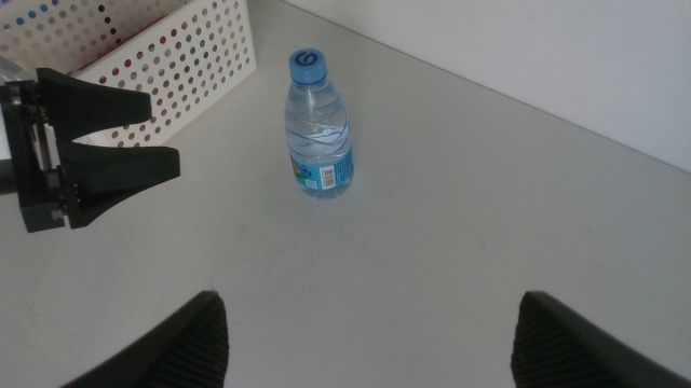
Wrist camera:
The distance from the fingertips to the blue cap is 33.1 cm.
Taken left-right from the claw, the blue-capped bottle is located 3.3 cm left.
The blue-capped bottle appears at a camera distance of 44.3 cm.
